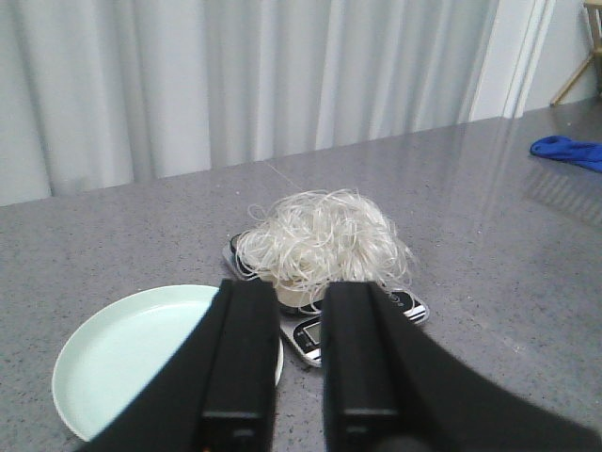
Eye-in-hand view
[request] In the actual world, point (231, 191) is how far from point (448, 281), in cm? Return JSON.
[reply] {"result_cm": 34.6}
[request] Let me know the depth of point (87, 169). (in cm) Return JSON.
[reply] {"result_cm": 69.4}
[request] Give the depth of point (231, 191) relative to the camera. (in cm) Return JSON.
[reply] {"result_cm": 71.5}
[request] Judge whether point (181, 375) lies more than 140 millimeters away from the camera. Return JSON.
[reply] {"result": false}
